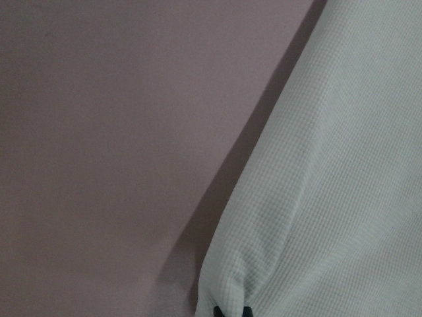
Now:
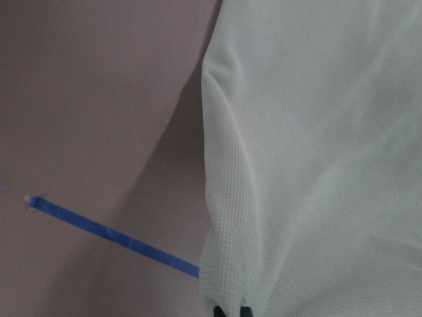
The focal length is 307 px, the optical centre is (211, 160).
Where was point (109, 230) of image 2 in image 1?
out of view
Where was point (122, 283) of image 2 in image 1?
out of view
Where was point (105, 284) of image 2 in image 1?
out of view
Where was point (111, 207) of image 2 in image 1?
out of view
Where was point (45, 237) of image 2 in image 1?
out of view
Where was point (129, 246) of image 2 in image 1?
out of view
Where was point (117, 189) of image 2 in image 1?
out of view
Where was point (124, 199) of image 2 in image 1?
out of view
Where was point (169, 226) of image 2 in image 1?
out of view
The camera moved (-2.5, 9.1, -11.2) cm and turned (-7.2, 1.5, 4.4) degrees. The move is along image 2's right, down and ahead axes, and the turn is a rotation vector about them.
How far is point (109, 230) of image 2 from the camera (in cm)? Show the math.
Match in image 1: out of view, so can't triangulate
Depth by eye ≈ 25.8 cm
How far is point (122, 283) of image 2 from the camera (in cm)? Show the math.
Match in image 1: out of view, so can't triangulate
Depth by eye ≈ 26.3 cm
